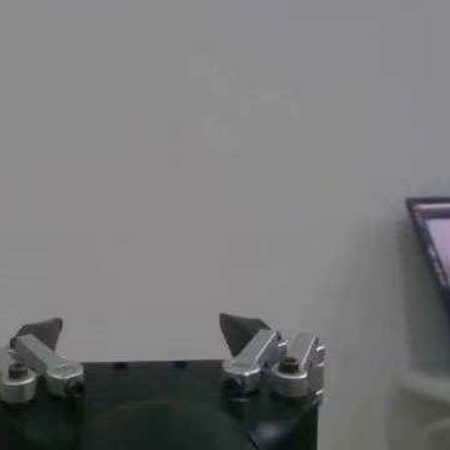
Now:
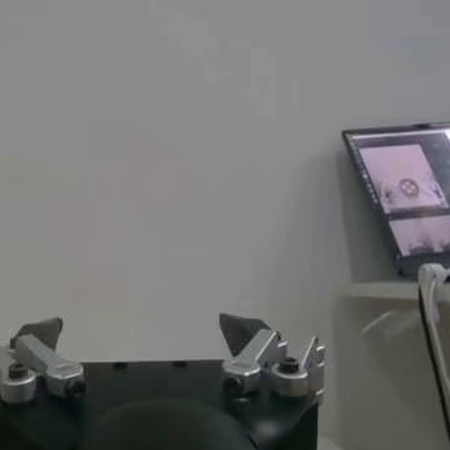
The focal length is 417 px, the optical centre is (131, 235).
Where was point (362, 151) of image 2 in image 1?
[428, 223]
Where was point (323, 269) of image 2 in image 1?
[377, 351]
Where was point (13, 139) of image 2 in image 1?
[51, 193]
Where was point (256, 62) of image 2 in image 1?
[312, 120]
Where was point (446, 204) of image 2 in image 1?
out of view
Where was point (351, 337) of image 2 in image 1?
[407, 431]
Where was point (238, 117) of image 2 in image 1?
[289, 179]
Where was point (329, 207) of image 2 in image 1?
[388, 282]
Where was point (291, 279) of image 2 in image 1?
[340, 359]
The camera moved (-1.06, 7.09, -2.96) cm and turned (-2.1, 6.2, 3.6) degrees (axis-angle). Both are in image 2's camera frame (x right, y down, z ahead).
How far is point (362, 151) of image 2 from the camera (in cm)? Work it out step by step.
Match in image 1: (428, 223)
Lens distortion: too large to triangulate
Estimated depth ≈ 66.8 cm
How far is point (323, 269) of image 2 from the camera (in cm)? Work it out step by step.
Match in image 1: (377, 351)
Lens distortion: small
With the camera's turn undone = (377, 351) rotated by (2.1, -6.2, -3.6) degrees = (324, 316)
Shift in y = 316 − 269 = 47 px
Pixels from centre = 316 − 235 = 81 px
Depth = (focal length × move down − pixels from centre × move ahead) / shift = (417 × 7.09 − 81 × (-2.96)) / 47 = (2956.53 − (-239.76)) / 47 = 3196.29 / 47 = 68.0 cm
